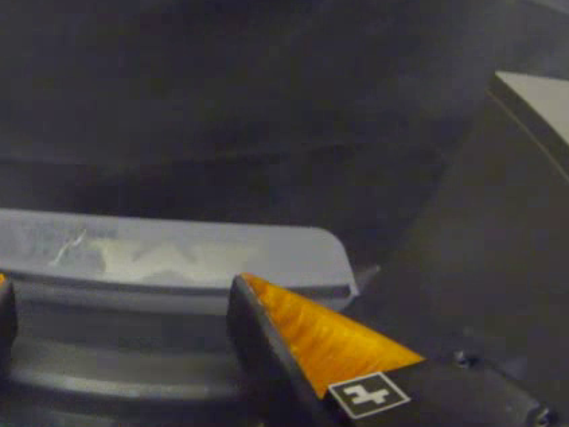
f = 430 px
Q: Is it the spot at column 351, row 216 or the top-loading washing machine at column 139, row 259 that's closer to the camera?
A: the top-loading washing machine at column 139, row 259
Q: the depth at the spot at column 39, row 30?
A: 405 mm
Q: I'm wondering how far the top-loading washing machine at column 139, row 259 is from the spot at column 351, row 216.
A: 695 mm
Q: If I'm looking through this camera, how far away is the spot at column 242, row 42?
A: 512 mm
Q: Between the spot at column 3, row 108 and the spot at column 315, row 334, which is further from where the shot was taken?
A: the spot at column 3, row 108
